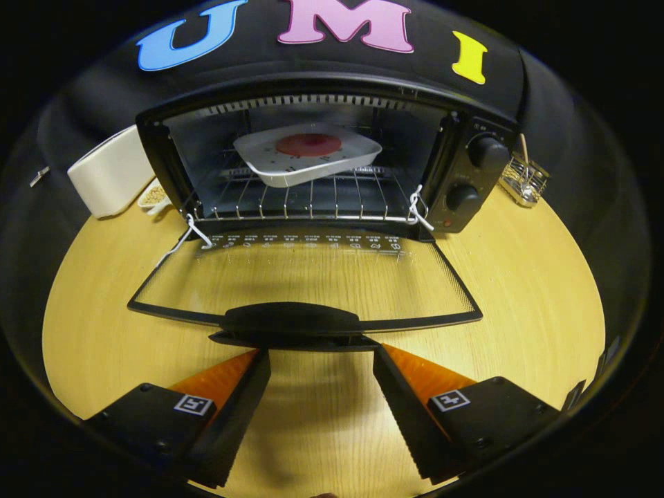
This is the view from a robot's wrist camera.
Operator: Is the spot at pixel [325, 228] at a shallower depth than the spot at pixel [209, 364]? Reply YES or NO.
Robot: NO
Operator: What distance separates the spot at pixel [417, 285] from the camera in centimetres?
Robot: 22.7cm
Operator: quick check: the spot at pixel [508, 289] or the spot at pixel [481, 218] closer to cam?
Robot: the spot at pixel [508, 289]
